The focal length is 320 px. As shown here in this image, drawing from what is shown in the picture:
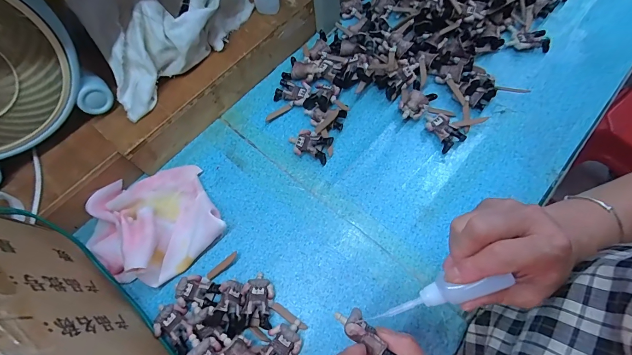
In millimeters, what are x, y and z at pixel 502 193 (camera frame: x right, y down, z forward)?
(237, 21, 404)

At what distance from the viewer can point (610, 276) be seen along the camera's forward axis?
0.224 meters

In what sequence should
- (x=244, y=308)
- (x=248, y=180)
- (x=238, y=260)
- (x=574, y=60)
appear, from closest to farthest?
(x=244, y=308)
(x=238, y=260)
(x=248, y=180)
(x=574, y=60)

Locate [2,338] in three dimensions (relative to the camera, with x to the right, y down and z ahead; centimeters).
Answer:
(-19.5, 10.0, 19.7)

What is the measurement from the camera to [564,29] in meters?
0.502

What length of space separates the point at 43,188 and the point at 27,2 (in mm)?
200

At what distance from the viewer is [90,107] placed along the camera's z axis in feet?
1.288

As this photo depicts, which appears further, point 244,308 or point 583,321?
point 244,308

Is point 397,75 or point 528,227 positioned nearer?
point 528,227

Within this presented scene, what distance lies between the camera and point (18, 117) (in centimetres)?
34.4

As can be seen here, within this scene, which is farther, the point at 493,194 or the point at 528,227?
the point at 493,194

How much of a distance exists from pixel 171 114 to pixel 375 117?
27.6cm

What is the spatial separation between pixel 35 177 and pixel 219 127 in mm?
225

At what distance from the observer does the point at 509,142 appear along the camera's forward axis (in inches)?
16.93

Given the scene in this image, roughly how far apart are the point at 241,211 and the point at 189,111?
0.154 meters

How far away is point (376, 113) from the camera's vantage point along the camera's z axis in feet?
1.507

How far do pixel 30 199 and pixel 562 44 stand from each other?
75.8cm

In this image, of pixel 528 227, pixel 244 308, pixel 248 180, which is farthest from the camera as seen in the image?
pixel 248 180

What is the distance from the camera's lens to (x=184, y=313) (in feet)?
1.166

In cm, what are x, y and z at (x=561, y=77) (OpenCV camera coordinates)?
(36.5, -15.0, 47.2)

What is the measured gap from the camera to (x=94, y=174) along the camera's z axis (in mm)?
384

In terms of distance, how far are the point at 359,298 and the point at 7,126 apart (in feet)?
1.406

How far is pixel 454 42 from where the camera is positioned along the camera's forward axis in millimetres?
458
